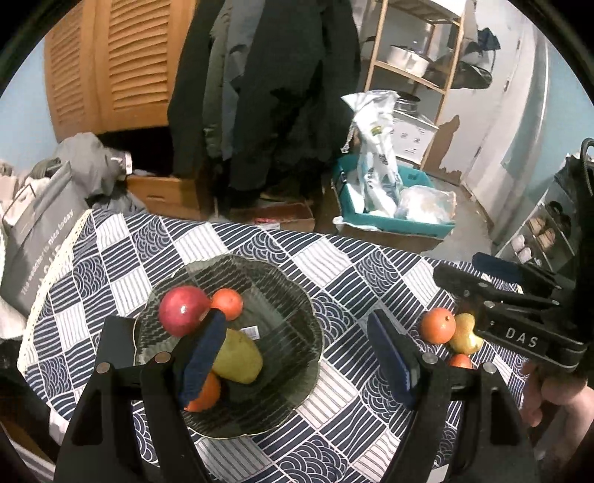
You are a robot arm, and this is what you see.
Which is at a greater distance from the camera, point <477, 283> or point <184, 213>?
Point <184, 213>
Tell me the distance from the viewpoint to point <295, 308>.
Approximately 304 mm
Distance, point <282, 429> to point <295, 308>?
Approximately 167 mm
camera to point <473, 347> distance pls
Approximately 267 mm
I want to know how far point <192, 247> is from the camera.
Approximately 360 mm
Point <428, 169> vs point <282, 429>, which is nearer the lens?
Point <282, 429>
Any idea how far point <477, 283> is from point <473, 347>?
Approximately 276 mm
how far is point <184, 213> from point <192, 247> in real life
Approximately 529 mm
